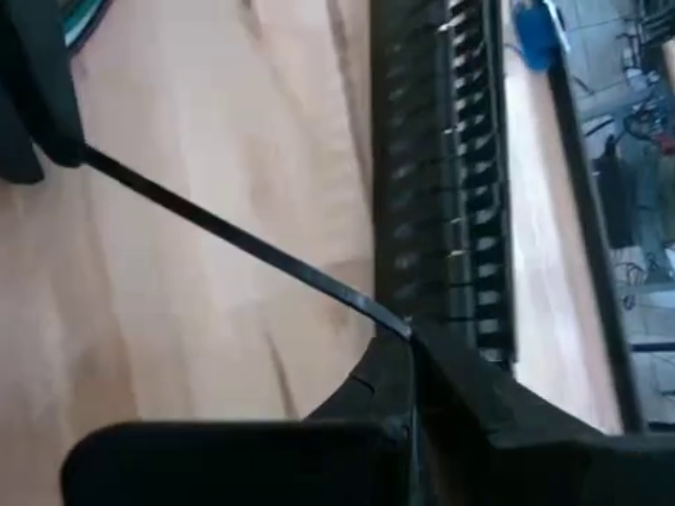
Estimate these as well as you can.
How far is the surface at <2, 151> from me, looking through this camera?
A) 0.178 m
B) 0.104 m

B) 0.104 m

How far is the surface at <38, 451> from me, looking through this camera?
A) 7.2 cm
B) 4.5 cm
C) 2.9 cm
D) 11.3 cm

D) 11.3 cm

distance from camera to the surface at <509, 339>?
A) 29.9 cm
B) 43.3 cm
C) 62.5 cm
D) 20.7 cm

D) 20.7 cm

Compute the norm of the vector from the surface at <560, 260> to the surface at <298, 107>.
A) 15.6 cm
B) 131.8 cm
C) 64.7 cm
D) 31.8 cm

D) 31.8 cm

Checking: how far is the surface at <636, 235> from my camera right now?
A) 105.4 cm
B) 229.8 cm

B) 229.8 cm

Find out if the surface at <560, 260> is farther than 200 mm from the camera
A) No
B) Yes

B) Yes

